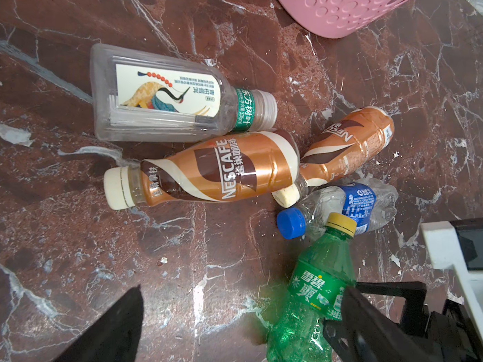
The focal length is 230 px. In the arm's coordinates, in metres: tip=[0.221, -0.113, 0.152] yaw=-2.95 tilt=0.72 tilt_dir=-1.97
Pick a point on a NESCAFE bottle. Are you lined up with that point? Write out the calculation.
NESCAFE bottle: at (215, 170)
Where the gripper would land if it went straight down: (172, 243)
Offset right in the picture ≈ 0.023 m
Offset up in the picture ≈ 0.060 m
Picture right, in the arm's axes = (cos(yaw), sin(yaw)) = (cos(-2.95), sin(-2.95)) = (-0.982, -0.190)
Picture up, in the arm's axes = (-sin(yaw), cos(yaw)) = (0.190, -0.982)
Move = offset right · picture right + offset up · picture up = 0.023 · (-0.982, -0.190) + 0.060 · (0.190, -0.982) = (-0.011, -0.063) m
New position = tip + move = (0.221, -0.113) + (-0.011, -0.063) = (0.210, -0.176) m
Distance to move = √((-0.011)² + (-0.063)²) = 0.064 m
Lined up (within 0.02 m)? 0.064 ≥ 0.02, so no
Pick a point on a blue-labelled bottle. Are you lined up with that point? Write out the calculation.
Blue-labelled bottle: at (356, 203)
Where the gripper would land if it went straight down: (172, 243)
Offset right in the picture ≈ 0.195 m
Offset up in the picture ≈ 0.033 m
Picture right, in the arm's axes = (cos(yaw), sin(yaw)) = (cos(-2.95), sin(-2.95)) = (-0.982, -0.190)
Picture up, in the arm's axes = (-sin(yaw), cos(yaw)) = (0.190, -0.982)
Move = offset right · picture right + offset up · picture up = 0.195 · (-0.982, -0.190) + 0.033 · (0.190, -0.982) = (-0.185, -0.069) m
New position = tip + move = (0.221, -0.113) + (-0.185, -0.069) = (0.036, -0.182) m
Distance to move = √((-0.185)² + (-0.069)²) = 0.197 m
Lined up (within 0.02 m)? 0.197 ≥ 0.02, so no
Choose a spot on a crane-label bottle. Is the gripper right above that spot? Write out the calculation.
Crane-label bottle: at (161, 98)
Where the gripper would land if it went straight down: (172, 243)
Offset right in the picture ≈ -0.022 m
Offset up in the picture ≈ 0.105 m
Picture right, in the arm's axes = (cos(yaw), sin(yaw)) = (cos(-2.95), sin(-2.95)) = (-0.982, -0.190)
Picture up, in the arm's axes = (-sin(yaw), cos(yaw)) = (0.190, -0.982)
Move = offset right · picture right + offset up · picture up = -0.022 · (-0.982, -0.190) + 0.105 · (0.190, -0.982) = (0.042, -0.099) m
New position = tip + move = (0.221, -0.113) + (0.042, -0.099) = (0.263, -0.212) m
Distance to move = √(0.042² + (-0.099)²) = 0.108 m
Lined up (within 0.02 m)? 0.108 ≥ 0.02, so no
